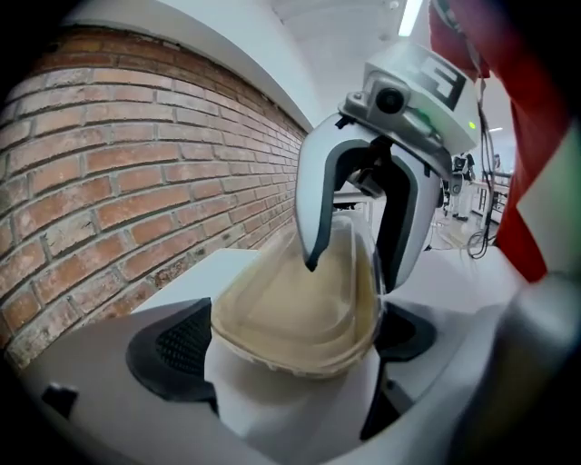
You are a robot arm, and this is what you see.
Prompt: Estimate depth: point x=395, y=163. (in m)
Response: ~0.10 m

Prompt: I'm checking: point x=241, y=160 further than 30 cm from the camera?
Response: yes

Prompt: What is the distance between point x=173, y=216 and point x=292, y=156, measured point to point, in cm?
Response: ~104 cm

